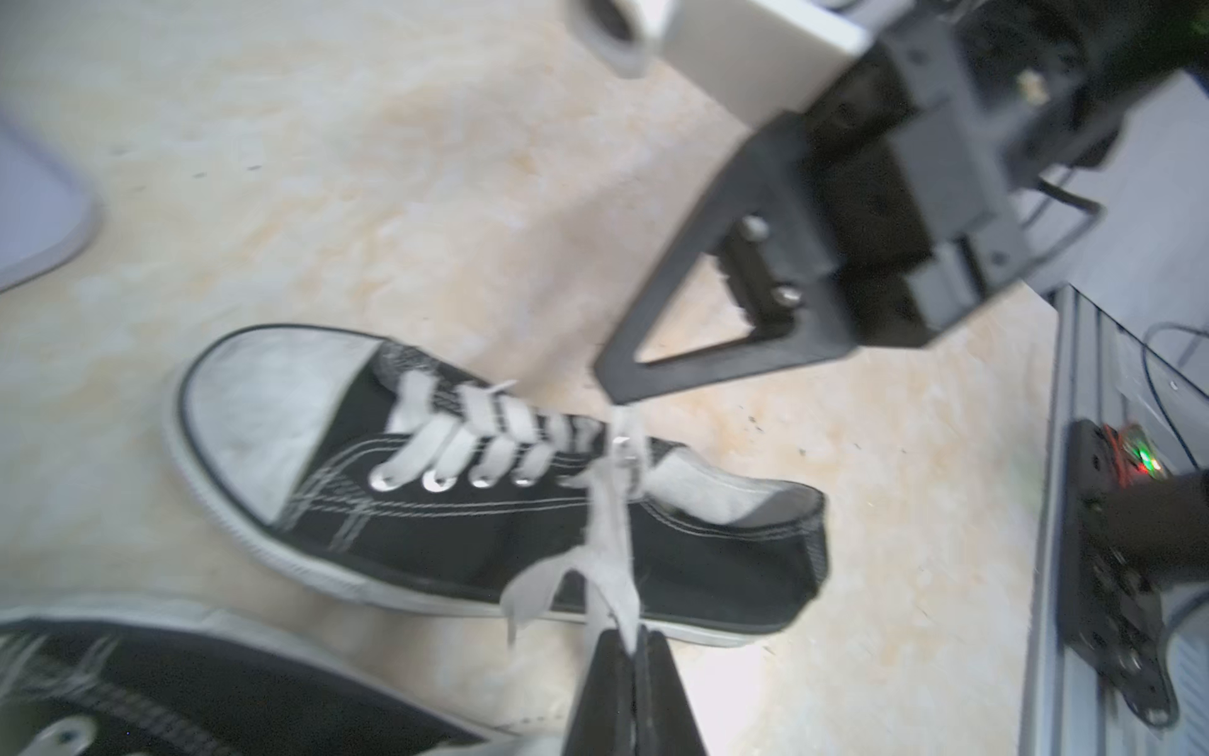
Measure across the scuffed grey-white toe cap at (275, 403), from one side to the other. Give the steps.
True size ~ 5.3 cm
Edge pixels: (199, 358), (323, 431)
Apparent size = sqrt((323 - 199)**2 + (431 - 358)**2) = 144 px
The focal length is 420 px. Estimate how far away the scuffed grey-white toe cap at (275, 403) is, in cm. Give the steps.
Distance = focal length * true size / apparent size = 420 * 5.3 / 144 = 15.5 cm
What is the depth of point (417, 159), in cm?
24.9
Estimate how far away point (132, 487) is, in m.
0.148
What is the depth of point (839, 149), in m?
0.107
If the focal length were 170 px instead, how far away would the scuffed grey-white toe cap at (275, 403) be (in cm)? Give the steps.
Distance = focal length * true size / apparent size = 170 * 5.3 / 144 = 6.3 cm
